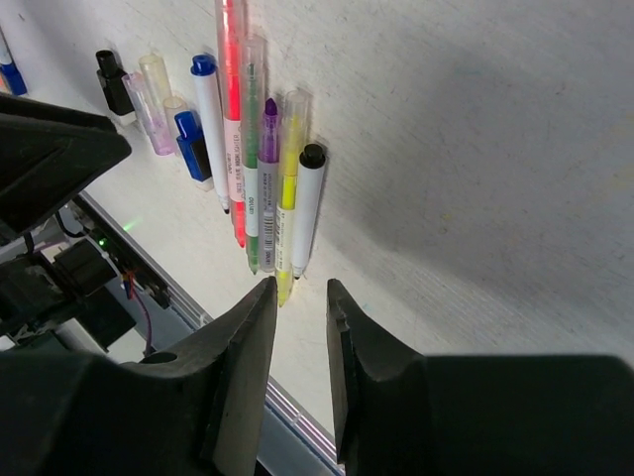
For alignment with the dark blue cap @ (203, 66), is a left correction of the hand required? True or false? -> True
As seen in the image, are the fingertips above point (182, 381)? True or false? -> True
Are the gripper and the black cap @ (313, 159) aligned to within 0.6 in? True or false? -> False
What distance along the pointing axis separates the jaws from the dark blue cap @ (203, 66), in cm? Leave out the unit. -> 7.0
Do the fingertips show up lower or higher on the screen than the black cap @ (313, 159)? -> Lower
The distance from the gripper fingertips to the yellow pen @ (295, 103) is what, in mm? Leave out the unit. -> 67
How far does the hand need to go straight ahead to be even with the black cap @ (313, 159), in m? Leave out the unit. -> 0.033
